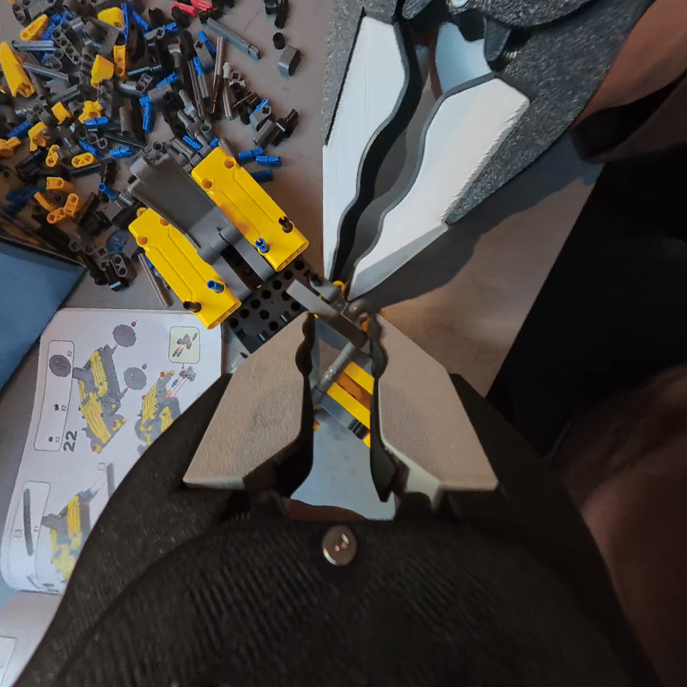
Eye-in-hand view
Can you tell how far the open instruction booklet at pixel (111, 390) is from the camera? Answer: Looks like 0.187 m.
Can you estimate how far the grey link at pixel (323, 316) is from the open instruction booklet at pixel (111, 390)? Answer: I'd say 0.154 m.
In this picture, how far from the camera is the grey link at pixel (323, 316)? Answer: Around 0.142 m.
